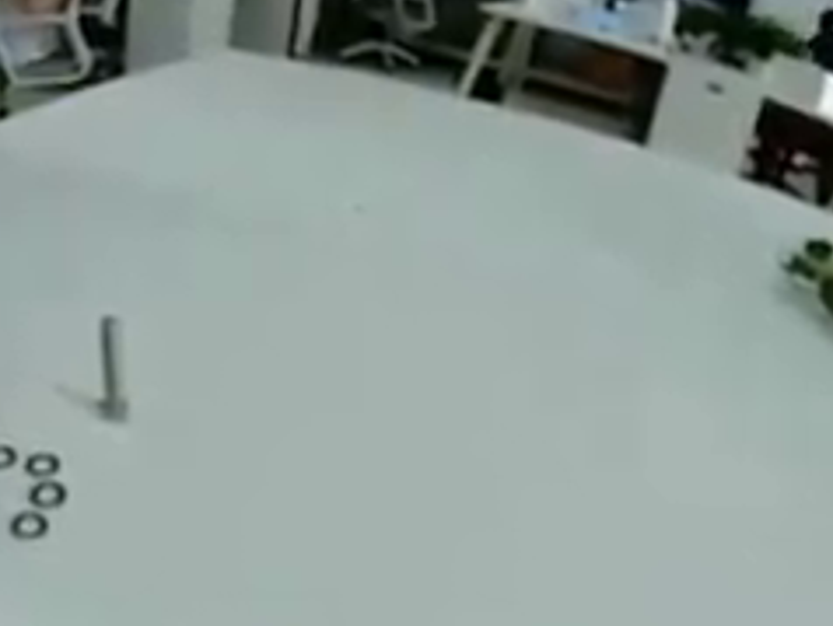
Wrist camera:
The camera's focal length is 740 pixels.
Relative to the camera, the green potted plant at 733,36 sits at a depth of 280 centimetres.
